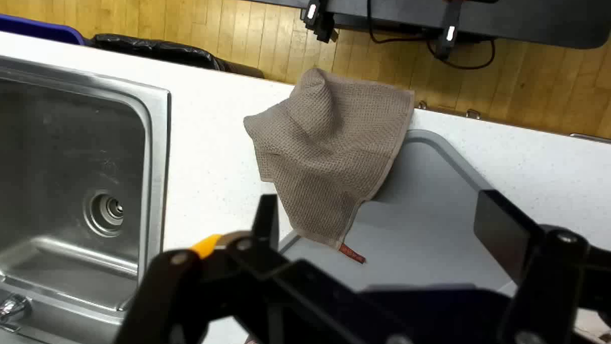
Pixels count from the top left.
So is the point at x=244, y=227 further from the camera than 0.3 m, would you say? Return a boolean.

true

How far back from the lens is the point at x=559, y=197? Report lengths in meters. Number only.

0.52

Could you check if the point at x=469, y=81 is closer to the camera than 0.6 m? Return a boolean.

false

